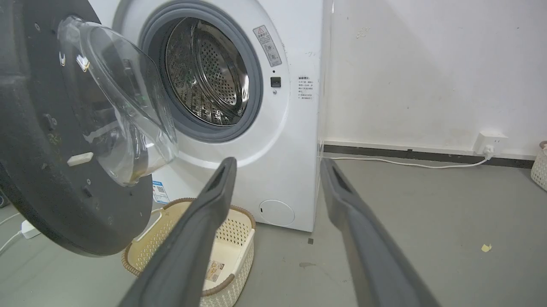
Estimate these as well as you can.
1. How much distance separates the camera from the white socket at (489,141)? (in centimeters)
About 81.2 centimeters
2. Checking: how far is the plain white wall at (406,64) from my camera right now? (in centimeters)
About 80.2 centimeters
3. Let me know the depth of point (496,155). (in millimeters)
About 830 millimeters
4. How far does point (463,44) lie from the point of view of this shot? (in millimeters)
About 718 millimeters
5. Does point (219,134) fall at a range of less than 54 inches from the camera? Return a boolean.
True
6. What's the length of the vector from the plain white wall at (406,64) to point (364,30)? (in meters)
About 0.211 meters
